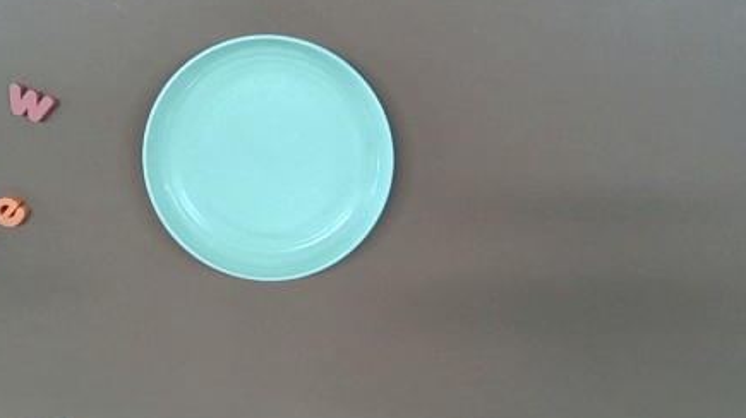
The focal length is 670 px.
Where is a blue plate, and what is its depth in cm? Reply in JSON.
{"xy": [268, 137], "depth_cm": 54.1}
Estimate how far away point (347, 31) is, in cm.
52.6
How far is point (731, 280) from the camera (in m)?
0.570
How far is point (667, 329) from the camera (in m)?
0.582
